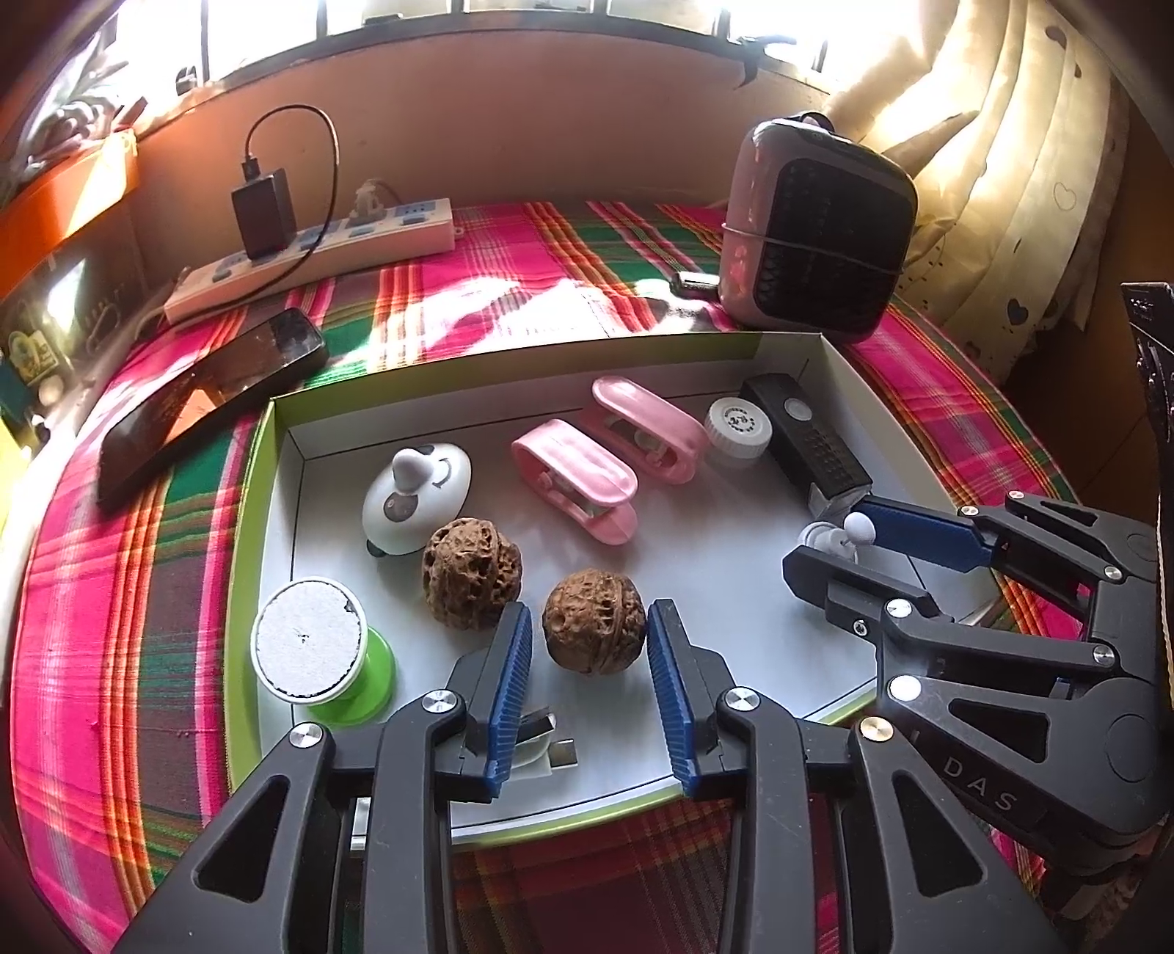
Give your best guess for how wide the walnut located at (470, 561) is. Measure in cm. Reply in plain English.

To grasp the walnut located at (470, 561), the gripper must open about 2.8 centimetres.

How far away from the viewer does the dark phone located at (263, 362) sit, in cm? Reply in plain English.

From the lens, the dark phone located at (263, 362) is about 18.8 centimetres away.

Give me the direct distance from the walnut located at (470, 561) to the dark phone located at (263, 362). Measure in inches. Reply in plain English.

The dark phone located at (263, 362) lies at a distance from the walnut located at (470, 561) of about 7.2 inches.

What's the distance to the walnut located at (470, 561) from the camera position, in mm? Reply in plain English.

The camera is separated from the walnut located at (470, 561) by 117 millimetres.

